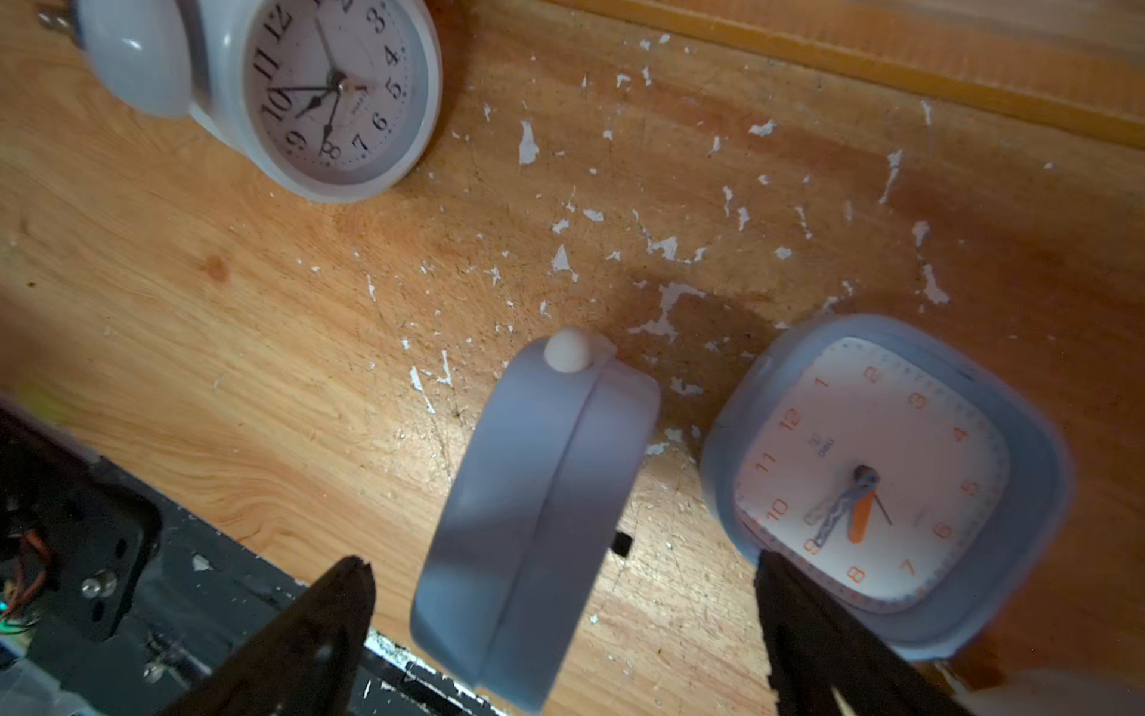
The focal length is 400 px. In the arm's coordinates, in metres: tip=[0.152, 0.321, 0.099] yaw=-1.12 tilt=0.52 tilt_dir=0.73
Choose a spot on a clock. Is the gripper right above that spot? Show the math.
Clock: pixel (312, 80)
Going straight down, the gripper lands at: (562, 577)
Error right in the image: about -0.093 m
Error up in the image: about 0.140 m
Image right, in the arm's axes = (cos(yaw), sin(yaw)) = (cos(-1.12), sin(-1.12)) = (0.436, -0.900)
Image up, in the arm's axes = (-sin(yaw), cos(yaw)) = (0.900, 0.436)
Move = error right * image right + error up * image up = -0.093 * (0.436, -0.900) + 0.140 * (0.900, 0.436) = (0.085, 0.145) m
Goal = tip + move = (0.152, 0.321) + (0.085, 0.145) = (0.237, 0.466) m
Distance to move = sqrt(0.085^2 + 0.145^2) = 0.168 m
Lined up (within 0.02 m)? 0.168 >= 0.02, so no
